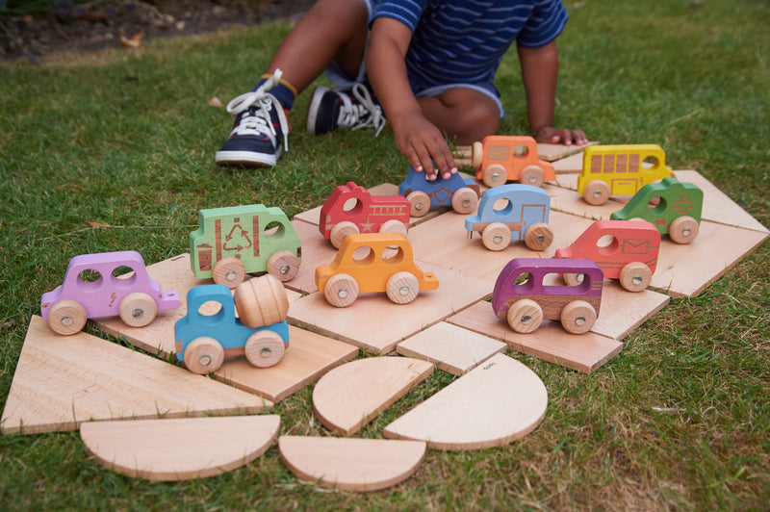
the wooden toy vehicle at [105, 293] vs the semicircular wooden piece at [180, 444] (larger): semicircular wooden piece
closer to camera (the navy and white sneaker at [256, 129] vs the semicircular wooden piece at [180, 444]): semicircular wooden piece
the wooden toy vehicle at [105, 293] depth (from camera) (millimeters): 976
